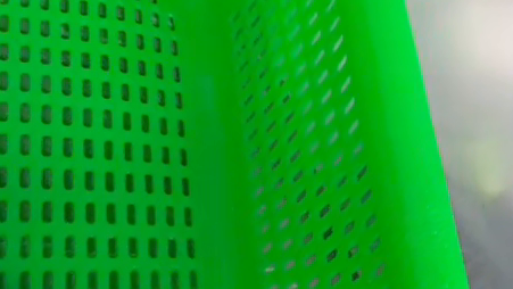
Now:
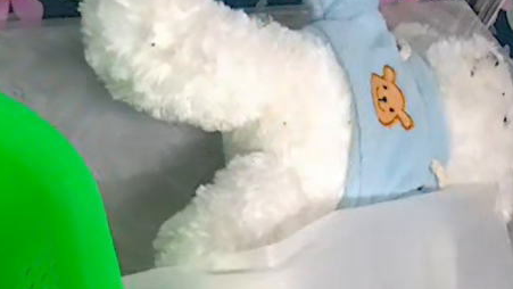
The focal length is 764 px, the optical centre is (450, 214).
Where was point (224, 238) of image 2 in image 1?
out of view
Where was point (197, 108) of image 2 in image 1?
out of view
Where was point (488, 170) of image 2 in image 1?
out of view
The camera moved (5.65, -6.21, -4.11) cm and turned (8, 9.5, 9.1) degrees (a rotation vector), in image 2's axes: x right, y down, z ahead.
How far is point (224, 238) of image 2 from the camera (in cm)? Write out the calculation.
Match in image 1: out of view, so can't triangulate
Depth ≈ 36.4 cm
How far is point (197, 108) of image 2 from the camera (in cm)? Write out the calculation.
Match in image 1: out of view, so can't triangulate
Depth ≈ 39.6 cm
